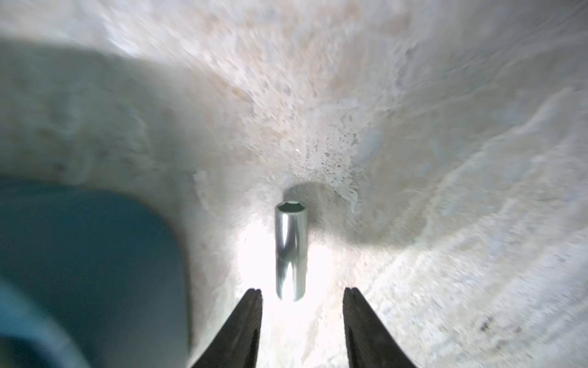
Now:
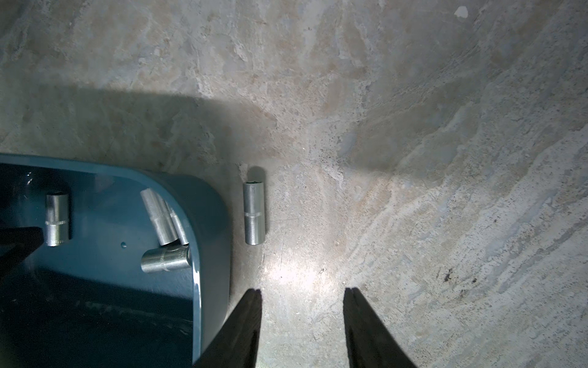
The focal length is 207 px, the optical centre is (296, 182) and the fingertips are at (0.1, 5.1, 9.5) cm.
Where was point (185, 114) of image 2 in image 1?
[91, 84]
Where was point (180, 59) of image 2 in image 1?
out of view
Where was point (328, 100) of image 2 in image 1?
[342, 71]
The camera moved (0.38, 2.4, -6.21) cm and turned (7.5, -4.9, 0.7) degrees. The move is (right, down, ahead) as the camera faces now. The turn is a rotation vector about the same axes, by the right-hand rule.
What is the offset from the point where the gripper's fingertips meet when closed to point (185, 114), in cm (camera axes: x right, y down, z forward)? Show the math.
In image 1: (91, 84)
Lens distortion: small
Corrected for the turn = (91, 84) rotated by (-7.5, 4.9, -0.7) degrees = (131, 123)
Shift in x = 131 − 185 = -54 px
Pixels from centre = 131 − 296 = -165 px
Depth = (focal length × move right − pixels from centre × move ahead) / shift = (207 × 0.38 − (-165) × (-6.21)) / (-54) = (78.66 − 1024.65) / (-54) = -945.99 / (-54) = 17.5 cm
Right of the camera ≈ -9.5 cm
Down from the camera ≈ -5.3 cm
From the fingertips = (right, down, depth) − fingertips = (-9.5, -5.3, 17.5) − (0.1, 5.1, 9.5) = (-9.6, -10.4, 8.0) cm
Between the fingers? no
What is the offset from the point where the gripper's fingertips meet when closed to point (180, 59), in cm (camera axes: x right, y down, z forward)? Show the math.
In image 1: out of view, so can't triangulate
Depth ≈ 16.7 cm
Right of the camera ≈ -9.5 cm
Down from the camera ≈ -9.3 cm
From the fingertips = (right, down, depth) − fingertips = (-9.5, -9.3, 16.7) − (0.1, 5.1, 9.5) = (-9.6, -14.4, 7.2) cm
Between the fingers? no
